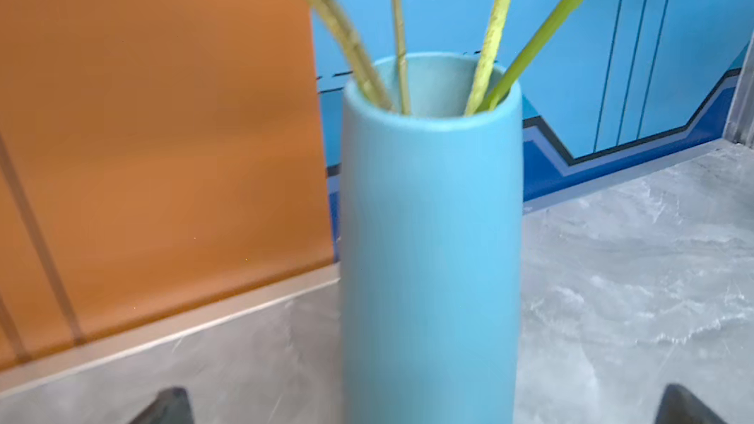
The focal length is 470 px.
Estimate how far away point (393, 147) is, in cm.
16.9
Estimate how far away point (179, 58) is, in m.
0.323
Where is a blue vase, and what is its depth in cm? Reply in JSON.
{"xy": [431, 169], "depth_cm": 16.8}
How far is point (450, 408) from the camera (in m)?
0.217
